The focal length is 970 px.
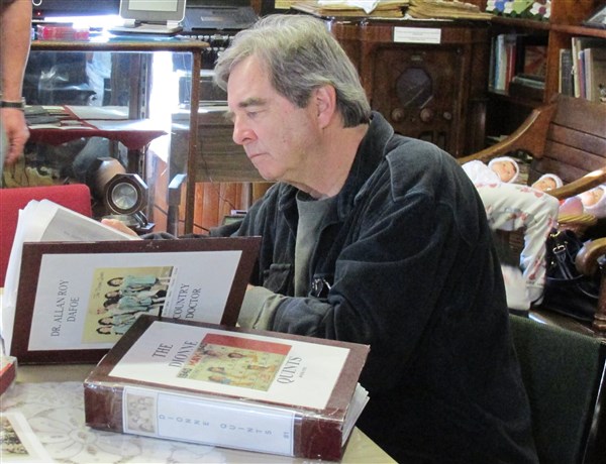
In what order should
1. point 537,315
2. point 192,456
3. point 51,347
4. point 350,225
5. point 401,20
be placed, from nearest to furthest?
point 192,456
point 51,347
point 350,225
point 537,315
point 401,20

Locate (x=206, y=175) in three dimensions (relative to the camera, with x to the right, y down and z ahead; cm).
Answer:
(-36, -21, 360)

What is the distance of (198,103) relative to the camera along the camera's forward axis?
339 cm

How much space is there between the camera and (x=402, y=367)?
1.53 m

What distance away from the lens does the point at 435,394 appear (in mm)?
1577

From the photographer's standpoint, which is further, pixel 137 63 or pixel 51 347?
pixel 137 63

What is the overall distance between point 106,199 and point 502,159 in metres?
1.42

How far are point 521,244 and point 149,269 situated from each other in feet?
6.33

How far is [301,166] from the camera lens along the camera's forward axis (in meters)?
1.68

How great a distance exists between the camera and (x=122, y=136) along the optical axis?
3.36 m

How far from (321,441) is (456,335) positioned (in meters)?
0.53

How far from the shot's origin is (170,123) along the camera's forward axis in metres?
3.38

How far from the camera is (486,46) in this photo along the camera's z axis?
13.3 feet

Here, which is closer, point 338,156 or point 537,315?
point 338,156

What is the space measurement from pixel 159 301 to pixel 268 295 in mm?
243

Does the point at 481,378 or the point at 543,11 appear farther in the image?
the point at 543,11

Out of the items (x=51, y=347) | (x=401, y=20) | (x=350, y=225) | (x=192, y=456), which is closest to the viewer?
(x=192, y=456)

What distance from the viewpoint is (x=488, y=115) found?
4.45 m

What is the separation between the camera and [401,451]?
1581 millimetres

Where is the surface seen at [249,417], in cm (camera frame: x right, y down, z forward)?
(-6, 21, 111)

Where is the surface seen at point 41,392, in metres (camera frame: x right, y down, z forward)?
(-0.34, 0.21, 1.29)

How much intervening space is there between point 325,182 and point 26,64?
1721 mm

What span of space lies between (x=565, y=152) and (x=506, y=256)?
84cm
